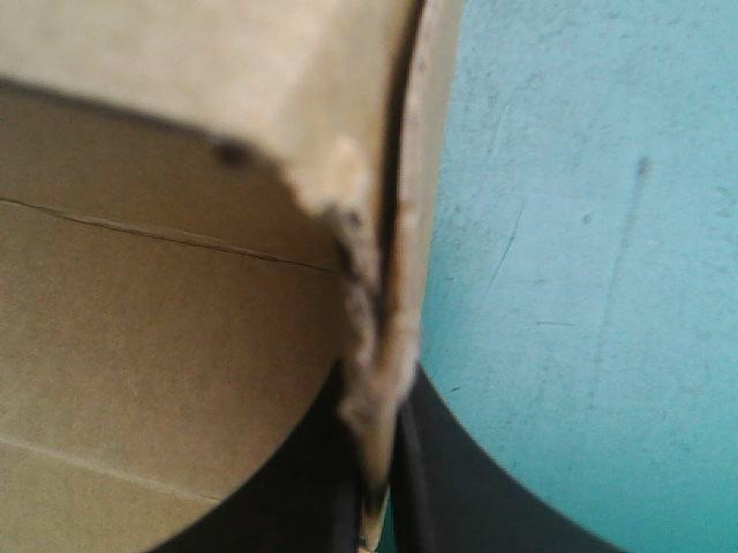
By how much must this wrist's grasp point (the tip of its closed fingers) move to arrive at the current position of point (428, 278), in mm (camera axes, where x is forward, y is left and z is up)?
(164, -29, 18)

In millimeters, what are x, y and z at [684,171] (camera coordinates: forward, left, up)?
(281, -155, 38)

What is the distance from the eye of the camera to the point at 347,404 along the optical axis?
97mm

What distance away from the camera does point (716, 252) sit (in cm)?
28.1

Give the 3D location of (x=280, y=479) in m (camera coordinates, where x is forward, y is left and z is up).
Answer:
(0.075, 0.011, -0.030)

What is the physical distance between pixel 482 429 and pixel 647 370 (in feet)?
0.281

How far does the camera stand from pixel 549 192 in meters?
0.283

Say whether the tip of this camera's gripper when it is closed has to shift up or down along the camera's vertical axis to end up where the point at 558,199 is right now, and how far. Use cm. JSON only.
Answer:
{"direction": "up", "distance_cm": 5.7}

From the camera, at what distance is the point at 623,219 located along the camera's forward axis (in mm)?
282

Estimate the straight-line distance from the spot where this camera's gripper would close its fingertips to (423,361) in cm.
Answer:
16.8

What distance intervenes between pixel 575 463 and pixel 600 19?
22.0 centimetres

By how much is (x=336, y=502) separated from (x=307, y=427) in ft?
0.070

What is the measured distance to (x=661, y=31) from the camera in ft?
0.924

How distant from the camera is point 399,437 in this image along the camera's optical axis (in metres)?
0.089

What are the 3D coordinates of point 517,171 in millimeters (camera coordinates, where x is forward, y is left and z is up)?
(284, -74, 39)

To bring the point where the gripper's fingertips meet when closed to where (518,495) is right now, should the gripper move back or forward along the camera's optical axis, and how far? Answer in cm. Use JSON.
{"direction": "back", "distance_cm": 5.0}

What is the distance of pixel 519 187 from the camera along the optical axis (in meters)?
0.284

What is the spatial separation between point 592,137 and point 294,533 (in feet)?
0.869

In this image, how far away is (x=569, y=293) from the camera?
283mm

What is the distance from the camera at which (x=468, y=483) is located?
0.074 m

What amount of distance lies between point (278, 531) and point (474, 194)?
0.238 metres
